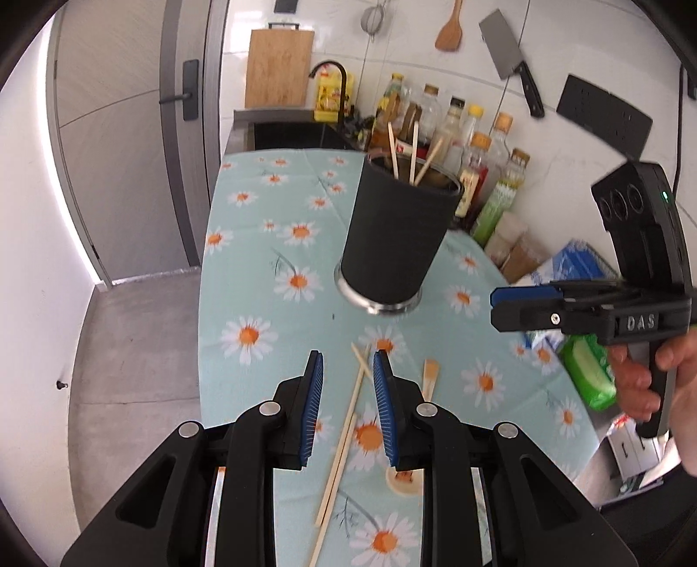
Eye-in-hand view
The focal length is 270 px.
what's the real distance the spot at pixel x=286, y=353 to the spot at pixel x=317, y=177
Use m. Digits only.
0.430
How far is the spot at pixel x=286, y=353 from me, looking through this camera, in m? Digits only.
0.267
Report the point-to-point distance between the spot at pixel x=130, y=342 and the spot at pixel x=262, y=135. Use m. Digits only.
1.206
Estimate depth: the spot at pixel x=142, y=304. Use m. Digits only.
1.211
